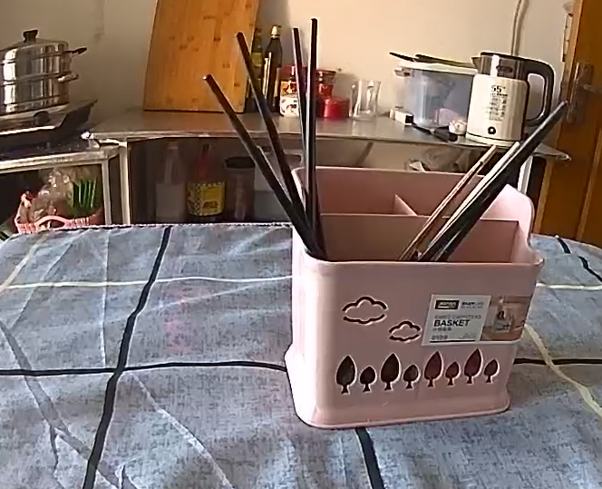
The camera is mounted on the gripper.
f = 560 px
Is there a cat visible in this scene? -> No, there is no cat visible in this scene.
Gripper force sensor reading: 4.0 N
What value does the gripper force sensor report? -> The gripper force sensor reports a value of 4.0 N.
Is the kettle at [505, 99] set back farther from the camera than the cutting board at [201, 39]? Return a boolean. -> False
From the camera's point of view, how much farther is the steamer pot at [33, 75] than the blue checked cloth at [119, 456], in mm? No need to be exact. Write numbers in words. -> One thousand sixteen millimetres
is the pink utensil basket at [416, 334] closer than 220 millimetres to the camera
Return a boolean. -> False
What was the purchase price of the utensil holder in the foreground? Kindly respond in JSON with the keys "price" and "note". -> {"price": null, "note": "The purchase price cannot be determined from the photograph."}
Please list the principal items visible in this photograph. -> The photograph shows a pink utensil basket holding chopsticks, a patterned tablecloth, a metal steamer pot, a wooden board, several bottles and jars, a plastic container and an electric kettle.
